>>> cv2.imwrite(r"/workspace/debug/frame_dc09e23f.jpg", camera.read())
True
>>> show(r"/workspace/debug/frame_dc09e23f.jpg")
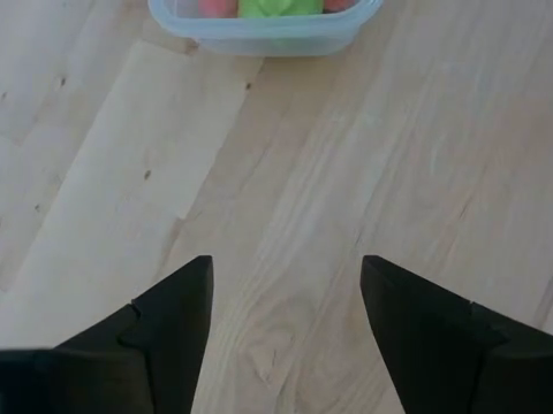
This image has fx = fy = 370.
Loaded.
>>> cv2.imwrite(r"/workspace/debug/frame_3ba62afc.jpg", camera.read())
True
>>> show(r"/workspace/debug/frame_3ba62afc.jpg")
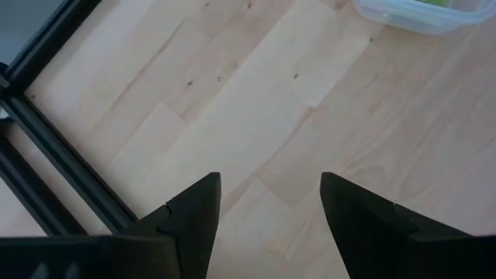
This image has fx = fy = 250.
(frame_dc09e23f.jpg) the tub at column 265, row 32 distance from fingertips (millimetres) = 129
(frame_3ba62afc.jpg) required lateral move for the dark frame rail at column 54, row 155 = left
